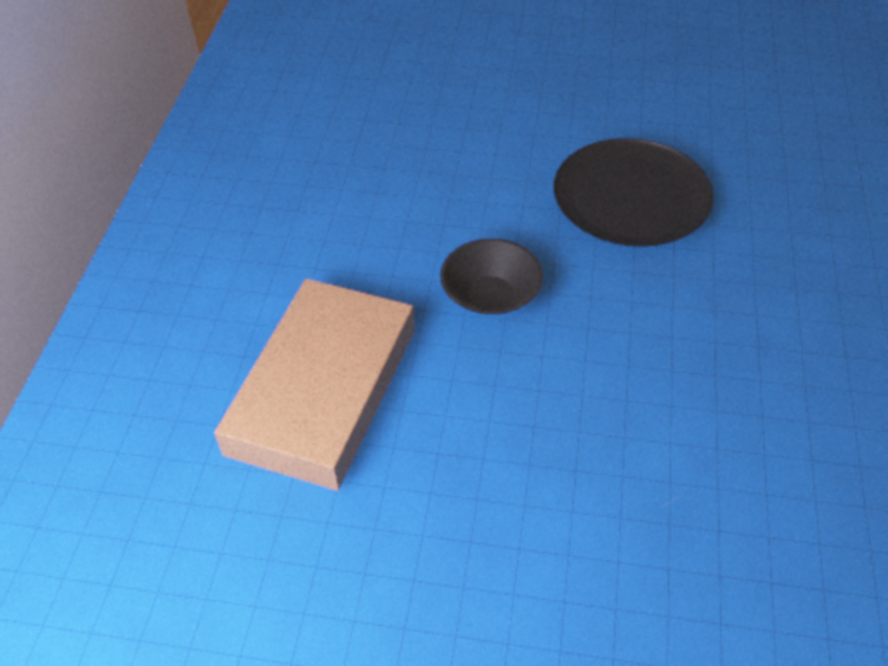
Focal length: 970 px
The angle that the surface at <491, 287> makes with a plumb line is 90 degrees.
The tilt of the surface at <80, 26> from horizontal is 90 degrees.
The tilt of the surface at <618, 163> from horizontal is 2 degrees.
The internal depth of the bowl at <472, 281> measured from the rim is 2.4 centimeters.
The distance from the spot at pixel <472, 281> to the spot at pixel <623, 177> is 20.3 centimeters.
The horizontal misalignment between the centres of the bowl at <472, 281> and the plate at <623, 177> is 18.5 centimeters.
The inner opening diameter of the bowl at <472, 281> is 8.3 centimeters.
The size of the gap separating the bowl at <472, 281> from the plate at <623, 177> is 6.5 centimeters.
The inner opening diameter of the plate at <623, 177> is 15.0 centimeters.
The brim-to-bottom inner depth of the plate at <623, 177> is 0.9 centimeters.
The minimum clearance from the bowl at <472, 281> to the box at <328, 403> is 3.4 centimeters.
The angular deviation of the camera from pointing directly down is 39 degrees.
